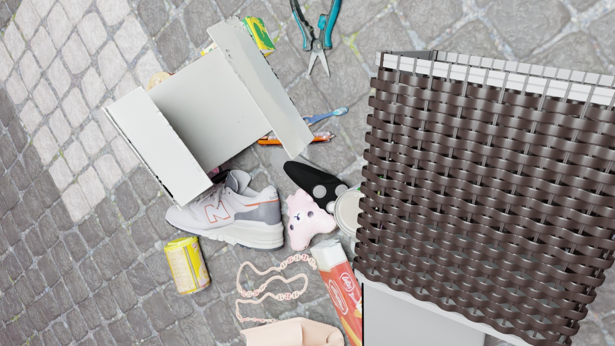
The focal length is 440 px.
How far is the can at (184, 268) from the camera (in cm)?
88.3
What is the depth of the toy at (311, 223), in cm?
73.5
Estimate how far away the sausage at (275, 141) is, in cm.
73.7
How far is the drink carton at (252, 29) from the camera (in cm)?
74.6
